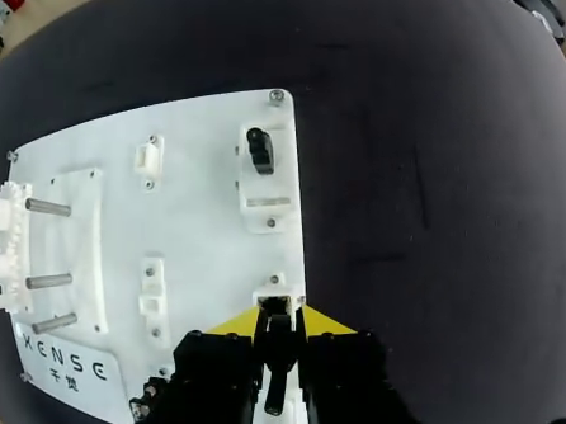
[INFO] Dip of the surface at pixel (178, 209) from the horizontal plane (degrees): 0°
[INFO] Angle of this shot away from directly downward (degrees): 7°
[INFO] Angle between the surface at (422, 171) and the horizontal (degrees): 0°
